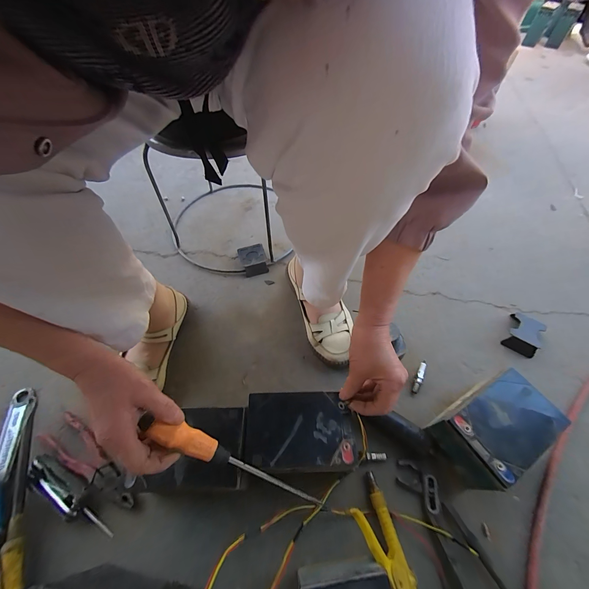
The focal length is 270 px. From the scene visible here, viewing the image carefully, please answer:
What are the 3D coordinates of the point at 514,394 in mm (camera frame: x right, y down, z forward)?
(325, 147, 403)

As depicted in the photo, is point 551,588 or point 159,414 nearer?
point 159,414

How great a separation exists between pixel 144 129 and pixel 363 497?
0.582 meters

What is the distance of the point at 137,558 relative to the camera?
37.5cm

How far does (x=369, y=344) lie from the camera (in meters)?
0.359

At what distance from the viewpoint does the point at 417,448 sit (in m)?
0.424

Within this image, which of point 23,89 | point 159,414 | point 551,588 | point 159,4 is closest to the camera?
point 23,89

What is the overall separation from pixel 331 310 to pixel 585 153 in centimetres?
124.9

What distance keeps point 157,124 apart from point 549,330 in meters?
0.788

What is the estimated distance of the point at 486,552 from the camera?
1.199ft

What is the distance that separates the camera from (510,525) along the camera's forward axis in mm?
399

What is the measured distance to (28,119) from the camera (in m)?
0.133

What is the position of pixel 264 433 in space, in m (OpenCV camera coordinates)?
(-0.041, 0.191, 0.375)

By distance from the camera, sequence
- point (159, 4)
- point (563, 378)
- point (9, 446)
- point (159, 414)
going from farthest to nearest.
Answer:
point (563, 378) → point (9, 446) → point (159, 414) → point (159, 4)

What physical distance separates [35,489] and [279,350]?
428 mm

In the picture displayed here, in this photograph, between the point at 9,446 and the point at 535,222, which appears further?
the point at 535,222

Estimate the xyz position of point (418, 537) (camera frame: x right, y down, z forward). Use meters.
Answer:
(0.176, 0.345, 0.388)

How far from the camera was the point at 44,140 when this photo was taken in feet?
0.510

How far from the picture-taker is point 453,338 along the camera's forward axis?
568 mm

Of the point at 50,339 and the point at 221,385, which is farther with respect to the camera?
the point at 221,385

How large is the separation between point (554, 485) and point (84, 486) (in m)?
0.711

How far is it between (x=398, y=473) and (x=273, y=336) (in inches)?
12.37

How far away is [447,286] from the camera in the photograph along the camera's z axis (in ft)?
2.117
